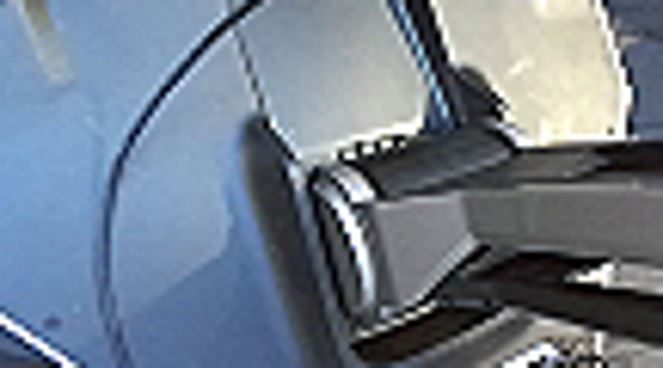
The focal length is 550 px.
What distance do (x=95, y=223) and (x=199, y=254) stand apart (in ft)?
0.243

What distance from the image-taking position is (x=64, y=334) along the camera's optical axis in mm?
387

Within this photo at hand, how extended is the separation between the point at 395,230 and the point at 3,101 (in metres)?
0.270

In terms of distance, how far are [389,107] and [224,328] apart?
25.0 centimetres

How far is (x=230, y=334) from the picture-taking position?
0.426m

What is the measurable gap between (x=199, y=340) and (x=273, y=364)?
59 mm

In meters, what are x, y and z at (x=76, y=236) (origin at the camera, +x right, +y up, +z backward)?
(-0.174, -0.036, -0.395)

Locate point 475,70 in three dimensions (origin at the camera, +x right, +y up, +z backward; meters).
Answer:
(0.142, 0.112, -0.535)

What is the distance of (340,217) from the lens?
1.262 feet

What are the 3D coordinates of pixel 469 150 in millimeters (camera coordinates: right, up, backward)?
(107, 26, -418)

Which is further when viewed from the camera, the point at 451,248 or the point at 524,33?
the point at 524,33

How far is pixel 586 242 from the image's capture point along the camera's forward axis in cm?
22.6

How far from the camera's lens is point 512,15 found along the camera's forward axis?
0.565 metres

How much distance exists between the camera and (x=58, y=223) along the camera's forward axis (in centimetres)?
39.2

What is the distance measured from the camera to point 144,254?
1.346 feet

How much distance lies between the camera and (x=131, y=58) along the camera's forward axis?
421 millimetres

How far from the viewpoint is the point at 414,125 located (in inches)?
20.86

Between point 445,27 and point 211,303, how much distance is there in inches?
13.09

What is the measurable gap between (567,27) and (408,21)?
0.618ft

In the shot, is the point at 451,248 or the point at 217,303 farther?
the point at 217,303

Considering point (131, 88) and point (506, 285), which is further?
point (131, 88)
